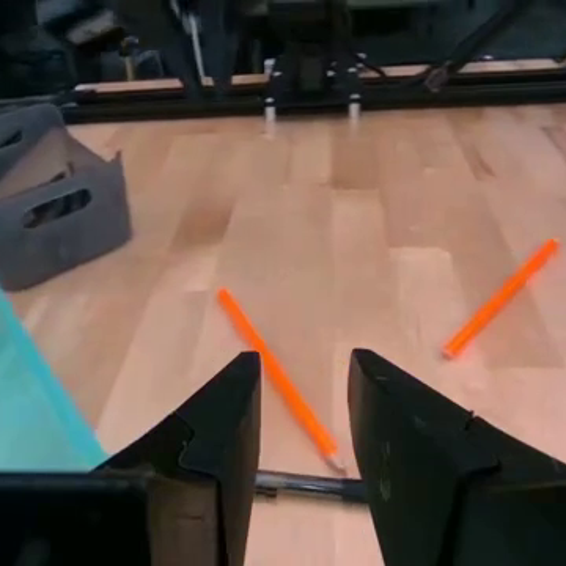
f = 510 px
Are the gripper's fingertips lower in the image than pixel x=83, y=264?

Yes.

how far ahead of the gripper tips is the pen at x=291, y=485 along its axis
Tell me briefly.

Close to 11.8cm.

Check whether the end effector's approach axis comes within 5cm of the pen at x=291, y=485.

No

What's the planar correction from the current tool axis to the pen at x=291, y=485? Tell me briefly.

Go 0.8cm right and 13.1cm down.

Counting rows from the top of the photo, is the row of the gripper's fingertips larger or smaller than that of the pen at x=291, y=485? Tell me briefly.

The row number is smaller for the gripper's fingertips.

